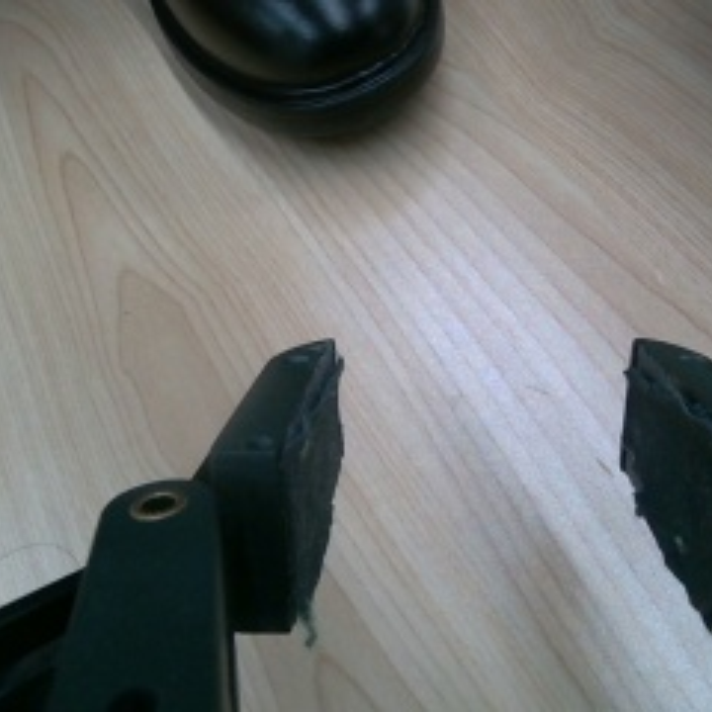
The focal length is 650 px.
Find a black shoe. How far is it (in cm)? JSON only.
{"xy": [312, 66], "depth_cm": 18.1}
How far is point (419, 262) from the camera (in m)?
0.191
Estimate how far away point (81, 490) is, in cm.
16.8
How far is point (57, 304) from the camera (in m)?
0.195
